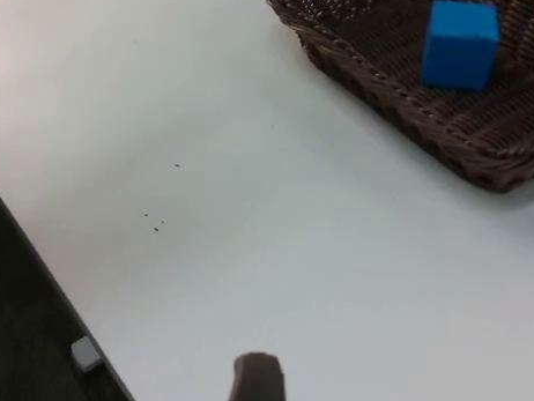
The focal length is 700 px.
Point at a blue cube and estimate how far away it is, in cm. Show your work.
Position in the image: (462, 38)
Edges: (457, 88), (465, 3)
Size in pixels = sqrt((465 - 457)^2 + (88 - 3)^2) = 85 px
Actual size: about 6.8 cm
Distance from the camera = focal length * actual size / size in pixels = 700 * 6.8 / 85 = 56.0 cm
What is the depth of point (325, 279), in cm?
48.4
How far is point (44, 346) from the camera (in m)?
1.317
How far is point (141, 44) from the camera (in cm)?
68.8
